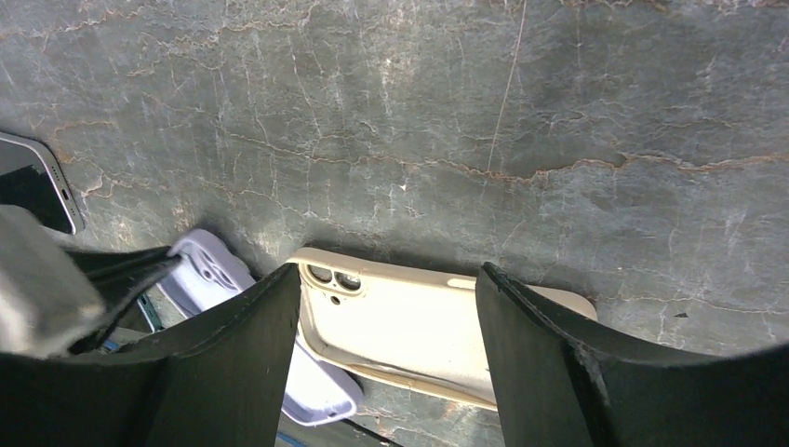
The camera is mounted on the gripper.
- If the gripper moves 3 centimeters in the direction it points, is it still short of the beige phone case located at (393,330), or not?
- No
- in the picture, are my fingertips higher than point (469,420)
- Yes
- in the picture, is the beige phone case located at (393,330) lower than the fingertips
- Yes
